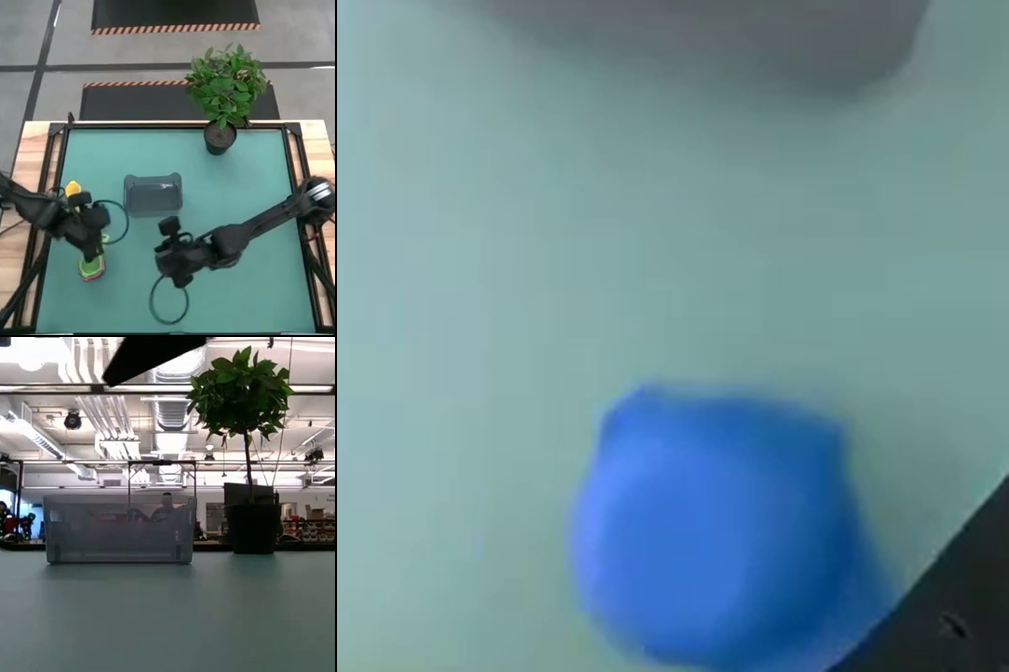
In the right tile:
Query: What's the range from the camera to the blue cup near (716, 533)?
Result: Its depth is about 0.214 m.
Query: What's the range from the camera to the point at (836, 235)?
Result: Its depth is about 0.248 m.
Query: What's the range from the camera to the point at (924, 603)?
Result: Its depth is about 0.072 m.
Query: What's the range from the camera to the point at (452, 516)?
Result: Its depth is about 0.277 m.
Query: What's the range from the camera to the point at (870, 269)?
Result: Its depth is about 0.245 m.
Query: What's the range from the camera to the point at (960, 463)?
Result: Its depth is about 0.235 m.
